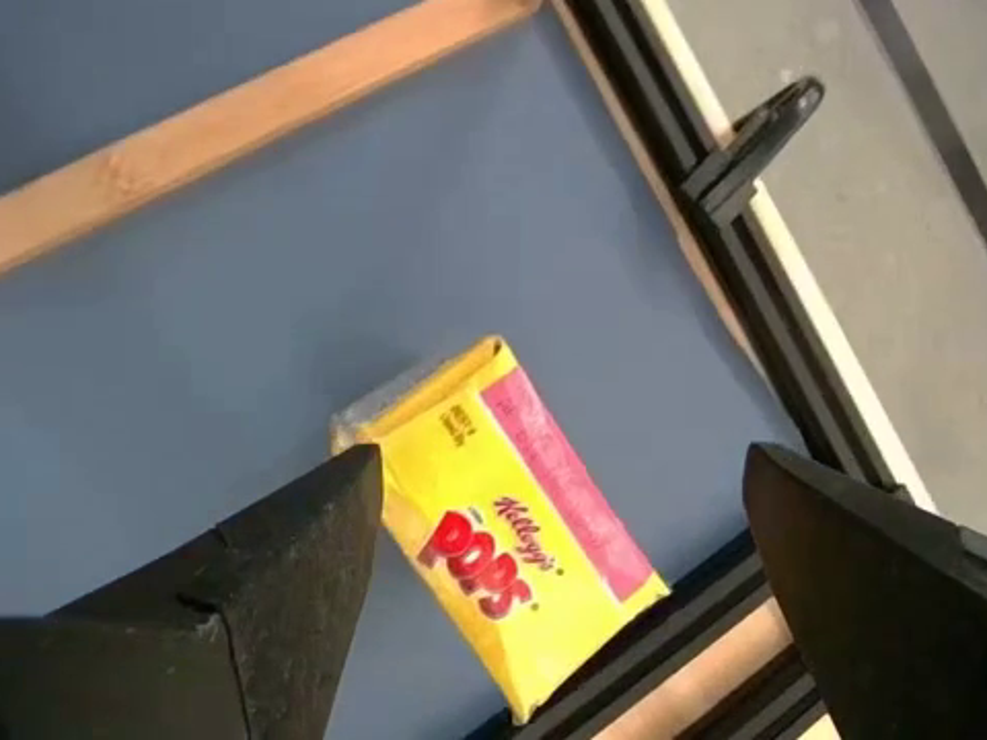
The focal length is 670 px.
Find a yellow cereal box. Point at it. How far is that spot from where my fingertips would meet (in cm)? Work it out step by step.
Where the fingertips would meet: at (579, 476), depth ≈ 10.9 cm
Yellow cereal box: at (504, 525), depth ≈ 13.6 cm
Ahead = object depth - fingertip depth = 13.6 - 10.9 = 2.7 cm
Right of the fingertips ≈ -1.3 cm
Down from the fingertips ≈ 1.5 cm
Distance = √(ahead² + right² + down²) = √(2.7² + (-1.3)² + 1.5²) = 3.4 cm
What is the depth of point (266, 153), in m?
0.249
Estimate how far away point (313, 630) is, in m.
0.080
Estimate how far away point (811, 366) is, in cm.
28.1
